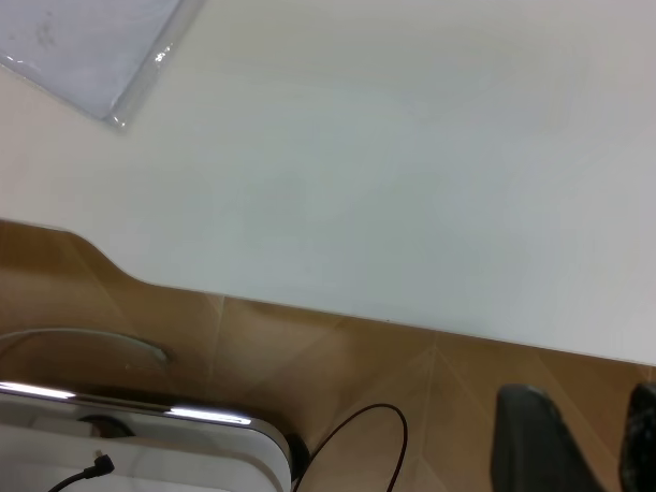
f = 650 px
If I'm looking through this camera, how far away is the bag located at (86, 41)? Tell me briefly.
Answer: 41.9 cm from the camera.
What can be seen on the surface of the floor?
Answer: The brown floor has thin, pale lines running across it at angles.
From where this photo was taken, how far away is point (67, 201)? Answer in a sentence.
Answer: It's about 41.3 cm away.
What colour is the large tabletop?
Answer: White or off-white
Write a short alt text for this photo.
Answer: A view down onto a pale table with a clear plastic packet in one corner, above a floor with cables and a white object with a cable on it.
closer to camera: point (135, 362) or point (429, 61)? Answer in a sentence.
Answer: Point (429, 61) is in front.
